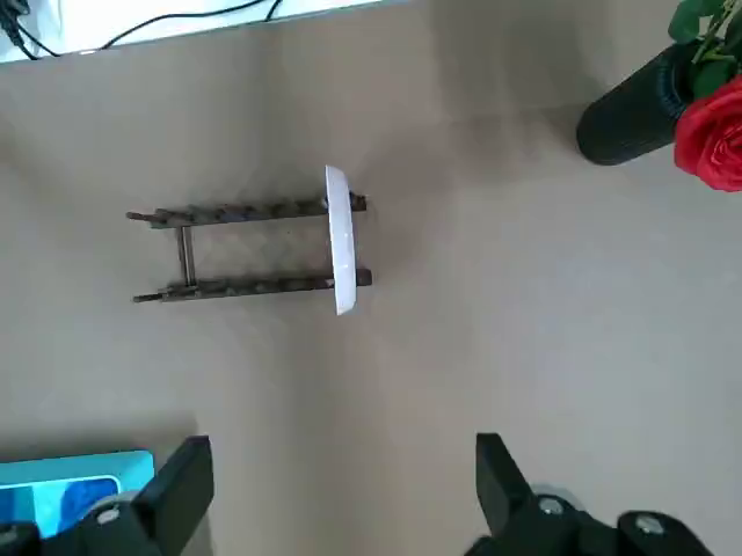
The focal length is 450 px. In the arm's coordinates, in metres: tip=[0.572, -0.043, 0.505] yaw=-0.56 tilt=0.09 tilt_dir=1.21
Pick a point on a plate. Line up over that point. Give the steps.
Plate: at (341, 239)
Going straight down, the gripper lands at: (374, 309)
Error right in the picture ≈ -0.031 m
Error up in the picture ≈ 0.091 m
Picture right, in the arm's axes = (cos(yaw), sin(yaw)) = (cos(-0.56), sin(-0.56)) = (0.847, -0.531)
Picture up, in the arm's axes = (-sin(yaw), cos(yaw)) = (0.531, 0.847)
Move = error right * picture right + error up * picture up = -0.031 * (0.847, -0.531) + 0.091 * (0.531, 0.847) = (0.022, 0.094) m
New position = tip + move = (0.572, -0.043) + (0.022, 0.094) = (0.594, 0.051) m
Length of the move = sqrt(0.022^2 + 0.094^2) = 0.097 m
Lined up to begin with (within 0.02 m)? 0.097 >= 0.02, so no
